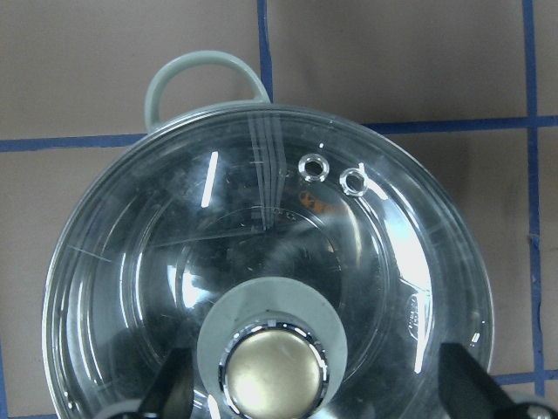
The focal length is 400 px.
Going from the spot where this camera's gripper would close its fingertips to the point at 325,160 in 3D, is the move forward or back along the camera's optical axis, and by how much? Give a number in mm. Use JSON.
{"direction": "forward", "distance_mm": 68}

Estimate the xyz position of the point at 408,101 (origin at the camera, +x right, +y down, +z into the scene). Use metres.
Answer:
(0.111, -0.095, 0.357)

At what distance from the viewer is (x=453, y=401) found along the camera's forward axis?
0.13m

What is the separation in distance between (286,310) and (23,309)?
0.28 metres

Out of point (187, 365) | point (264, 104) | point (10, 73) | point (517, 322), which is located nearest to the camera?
point (187, 365)

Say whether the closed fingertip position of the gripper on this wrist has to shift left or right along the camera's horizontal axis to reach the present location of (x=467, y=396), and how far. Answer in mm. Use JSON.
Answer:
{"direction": "right", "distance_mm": 45}

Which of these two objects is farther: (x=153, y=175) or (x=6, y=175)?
(x=6, y=175)

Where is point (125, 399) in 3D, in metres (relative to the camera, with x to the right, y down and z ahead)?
(-0.092, 0.112, 0.236)

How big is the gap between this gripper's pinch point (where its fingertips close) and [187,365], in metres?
0.05

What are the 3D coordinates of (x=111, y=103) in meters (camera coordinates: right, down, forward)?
(-0.146, -0.089, 0.342)

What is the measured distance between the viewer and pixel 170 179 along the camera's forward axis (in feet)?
0.75

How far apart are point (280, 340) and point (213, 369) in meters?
0.04

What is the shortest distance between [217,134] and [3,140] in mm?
229

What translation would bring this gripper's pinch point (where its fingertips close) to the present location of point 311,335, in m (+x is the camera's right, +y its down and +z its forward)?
(0.000, -0.007, 0.005)

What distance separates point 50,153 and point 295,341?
0.29 metres

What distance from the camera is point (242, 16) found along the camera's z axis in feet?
1.13

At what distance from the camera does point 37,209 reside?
1.123ft

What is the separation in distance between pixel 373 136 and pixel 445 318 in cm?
11.4

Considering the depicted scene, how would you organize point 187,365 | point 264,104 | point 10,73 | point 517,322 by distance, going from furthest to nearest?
point 517,322
point 10,73
point 264,104
point 187,365

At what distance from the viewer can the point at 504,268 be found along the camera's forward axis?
370mm

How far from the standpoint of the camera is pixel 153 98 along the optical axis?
227 mm

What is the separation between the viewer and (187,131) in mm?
219

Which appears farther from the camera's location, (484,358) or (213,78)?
(213,78)

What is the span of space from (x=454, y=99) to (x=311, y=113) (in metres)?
0.20

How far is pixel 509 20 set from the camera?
0.36 m

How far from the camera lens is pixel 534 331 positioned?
375mm
